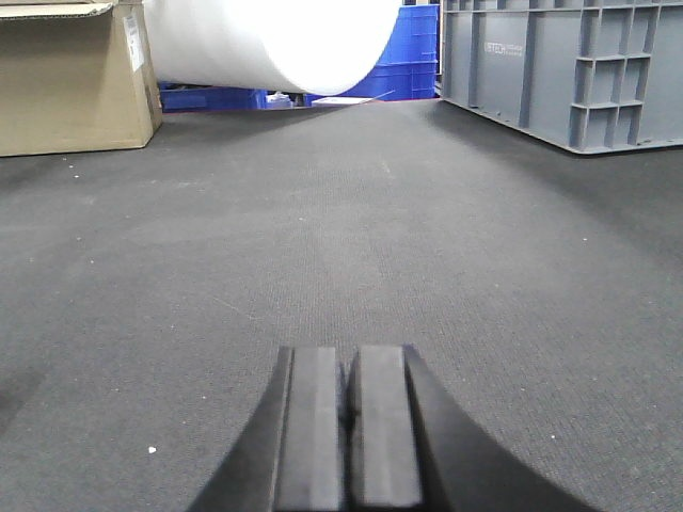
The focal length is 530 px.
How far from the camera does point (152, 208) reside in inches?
26.89

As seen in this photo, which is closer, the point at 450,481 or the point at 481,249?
the point at 450,481

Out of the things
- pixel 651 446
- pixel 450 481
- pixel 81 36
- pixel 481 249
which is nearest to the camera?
pixel 450 481

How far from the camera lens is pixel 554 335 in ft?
1.27

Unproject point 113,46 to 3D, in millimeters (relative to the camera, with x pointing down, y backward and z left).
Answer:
(-331, -923, 394)

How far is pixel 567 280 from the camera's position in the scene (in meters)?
0.46

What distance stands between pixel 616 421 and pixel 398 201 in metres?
0.40

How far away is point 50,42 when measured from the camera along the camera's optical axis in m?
0.90

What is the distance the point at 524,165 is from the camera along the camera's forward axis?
30.28 inches

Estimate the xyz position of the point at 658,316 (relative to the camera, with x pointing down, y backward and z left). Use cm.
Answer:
(6.1, -40.4, -24.2)

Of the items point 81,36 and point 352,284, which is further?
point 81,36

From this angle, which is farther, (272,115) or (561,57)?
(272,115)

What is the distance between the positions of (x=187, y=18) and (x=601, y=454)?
1.09 meters

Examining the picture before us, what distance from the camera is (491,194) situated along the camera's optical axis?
672 millimetres

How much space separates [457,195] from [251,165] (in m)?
0.34

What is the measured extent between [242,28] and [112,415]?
86.7 centimetres

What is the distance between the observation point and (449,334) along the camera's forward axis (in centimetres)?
39.3

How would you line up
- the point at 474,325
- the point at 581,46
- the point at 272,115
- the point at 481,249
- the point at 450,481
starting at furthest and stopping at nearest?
the point at 272,115, the point at 581,46, the point at 481,249, the point at 474,325, the point at 450,481

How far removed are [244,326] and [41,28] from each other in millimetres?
763

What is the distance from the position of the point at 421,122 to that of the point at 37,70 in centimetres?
70.5

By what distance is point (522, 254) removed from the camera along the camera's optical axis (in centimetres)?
51.2

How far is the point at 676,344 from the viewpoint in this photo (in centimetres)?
37.1

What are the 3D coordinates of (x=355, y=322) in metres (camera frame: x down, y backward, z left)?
(0.068, -0.414, -0.012)
